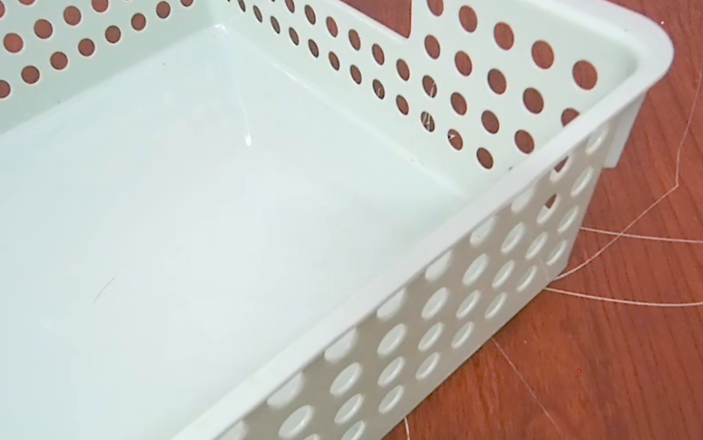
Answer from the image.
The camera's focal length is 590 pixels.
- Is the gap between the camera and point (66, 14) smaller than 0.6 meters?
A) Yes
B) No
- A
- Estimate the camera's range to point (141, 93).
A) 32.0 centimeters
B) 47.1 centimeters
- A
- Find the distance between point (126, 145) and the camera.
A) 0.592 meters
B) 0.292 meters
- B
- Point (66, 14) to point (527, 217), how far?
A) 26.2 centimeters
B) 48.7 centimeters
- A
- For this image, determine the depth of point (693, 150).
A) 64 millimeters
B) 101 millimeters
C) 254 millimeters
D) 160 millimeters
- C
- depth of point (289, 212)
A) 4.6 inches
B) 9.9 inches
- B
